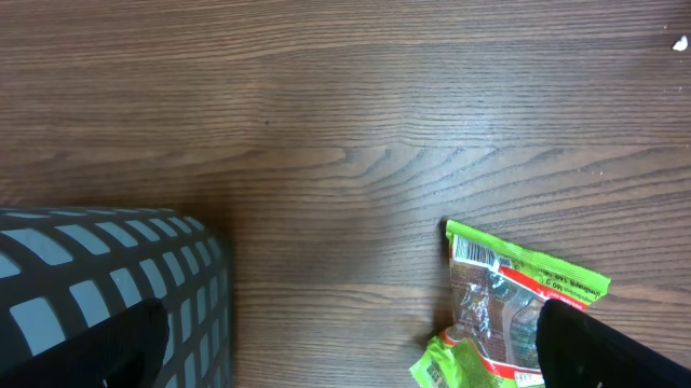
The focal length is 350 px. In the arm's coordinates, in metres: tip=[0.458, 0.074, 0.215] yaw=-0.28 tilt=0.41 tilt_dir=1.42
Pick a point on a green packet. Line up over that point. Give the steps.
Green packet: at (507, 276)
Going straight down, the gripper lands at: (360, 221)
Offset right in the image ≈ 0.117 m
Offset up in the image ≈ -0.037 m
Image right, in the arm's axes = (cos(yaw), sin(yaw)) = (cos(-0.28), sin(-0.28)) = (0.961, -0.276)
Image up, in the arm's axes = (-sin(yaw), cos(yaw)) = (0.276, 0.961)
Move = offset right × image right + offset up × image up = 0.117 × (0.961, -0.276) + (-0.037) × (0.276, 0.961) = (0.102, -0.068) m
Target = tip + move = (0.458, 0.074) + (0.102, -0.068) = (0.560, 0.006) m
Length of the move = √(0.102² + (-0.068)²) = 0.123 m
Lined up before the move (within 0.02 m)? 0.123 ≥ 0.02, so no
